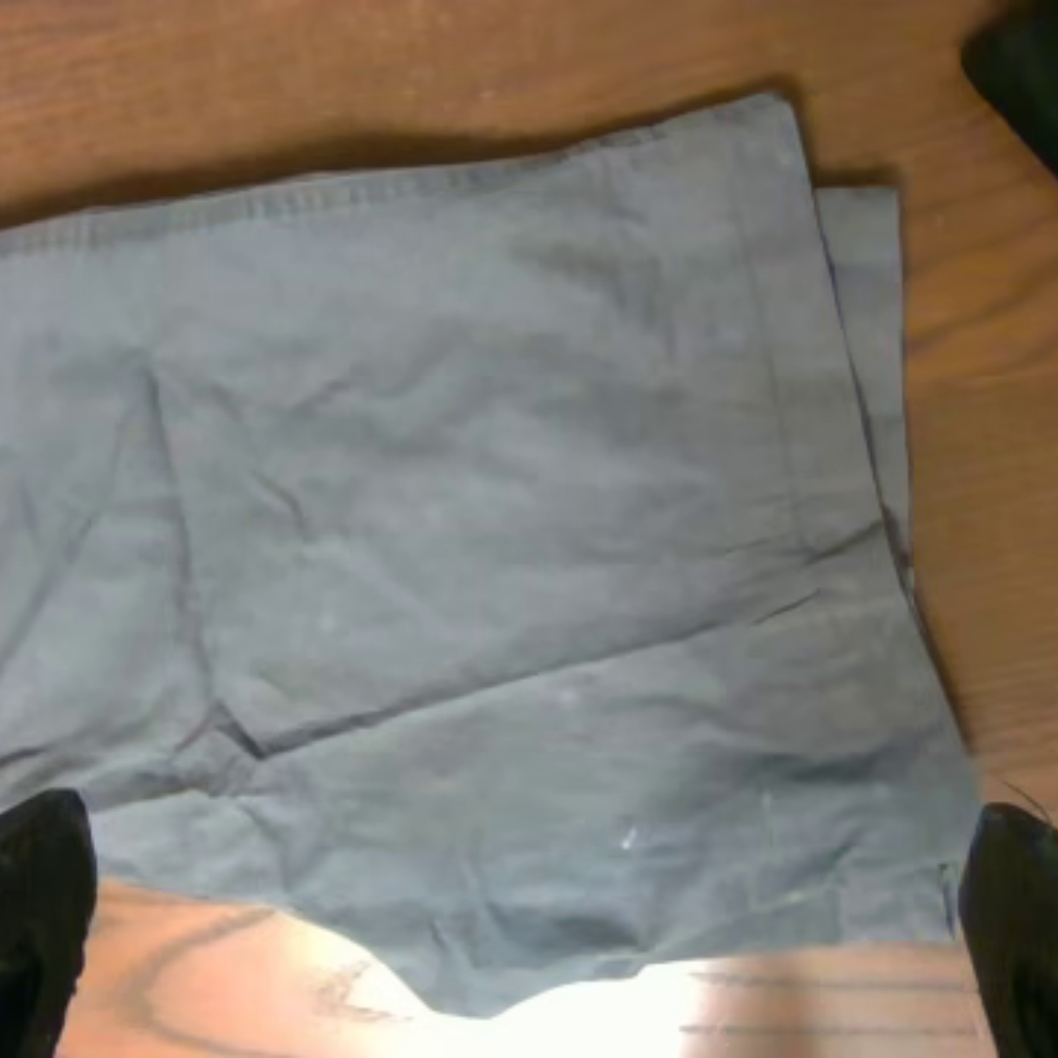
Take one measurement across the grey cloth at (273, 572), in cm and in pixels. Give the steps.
Real size ≈ 31.2 cm
Opposite edges: (209, 198), (335, 928)
Size in the image = √((335 - 209)² + (928 - 198)²) = 741 px
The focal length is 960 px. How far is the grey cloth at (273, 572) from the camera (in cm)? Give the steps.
Distance = focal length × real size / size in the image = 960 × 31.2 / 741 = 40.4 cm
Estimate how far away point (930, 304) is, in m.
0.347
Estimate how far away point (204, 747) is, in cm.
41.5
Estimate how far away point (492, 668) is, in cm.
39.0
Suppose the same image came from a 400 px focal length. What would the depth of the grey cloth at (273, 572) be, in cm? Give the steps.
Distance = focal length × real size / size in the image = 400 × 31.2 / 741 = 16.8 cm
